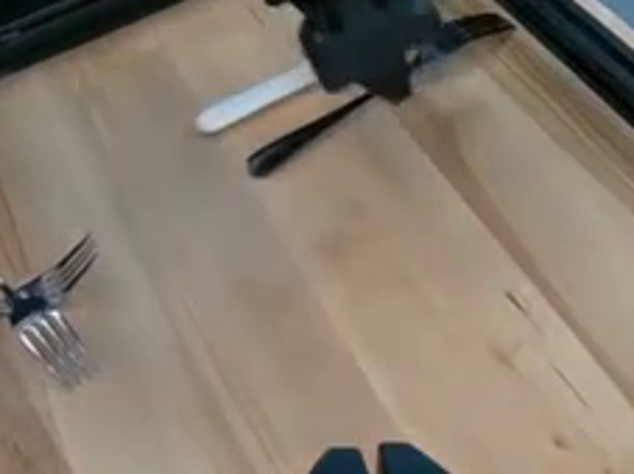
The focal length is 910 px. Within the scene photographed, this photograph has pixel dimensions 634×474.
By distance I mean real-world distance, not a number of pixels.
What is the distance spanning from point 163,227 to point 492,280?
171 mm

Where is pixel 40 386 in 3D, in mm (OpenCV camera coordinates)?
(-131, 71, 420)

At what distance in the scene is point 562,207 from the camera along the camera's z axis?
44.5cm

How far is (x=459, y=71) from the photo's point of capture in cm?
52.0

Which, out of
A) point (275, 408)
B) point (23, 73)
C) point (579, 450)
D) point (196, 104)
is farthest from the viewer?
point (23, 73)

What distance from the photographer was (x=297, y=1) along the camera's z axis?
430mm

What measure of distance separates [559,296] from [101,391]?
0.700ft

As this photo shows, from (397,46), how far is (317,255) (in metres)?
0.11

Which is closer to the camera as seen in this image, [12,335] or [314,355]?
[314,355]

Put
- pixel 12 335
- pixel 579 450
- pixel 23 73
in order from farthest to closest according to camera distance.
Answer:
pixel 23 73
pixel 12 335
pixel 579 450

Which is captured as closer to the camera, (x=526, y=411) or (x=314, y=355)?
(x=526, y=411)

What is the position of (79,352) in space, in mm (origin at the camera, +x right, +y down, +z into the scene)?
(-114, 56, 429)

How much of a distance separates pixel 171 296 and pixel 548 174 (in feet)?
0.64

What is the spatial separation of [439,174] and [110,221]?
0.573 ft

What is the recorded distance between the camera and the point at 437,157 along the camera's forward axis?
18.87 inches

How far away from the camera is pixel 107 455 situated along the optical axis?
39.0 cm

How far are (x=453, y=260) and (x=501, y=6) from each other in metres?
0.19

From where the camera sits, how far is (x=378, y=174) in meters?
0.48

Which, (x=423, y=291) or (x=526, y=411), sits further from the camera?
(x=423, y=291)

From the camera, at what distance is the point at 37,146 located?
532 mm

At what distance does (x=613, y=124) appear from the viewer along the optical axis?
47.6cm

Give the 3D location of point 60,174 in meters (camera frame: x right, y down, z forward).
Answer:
(-0.146, -0.035, 0.515)

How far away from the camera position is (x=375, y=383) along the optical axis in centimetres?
39.5
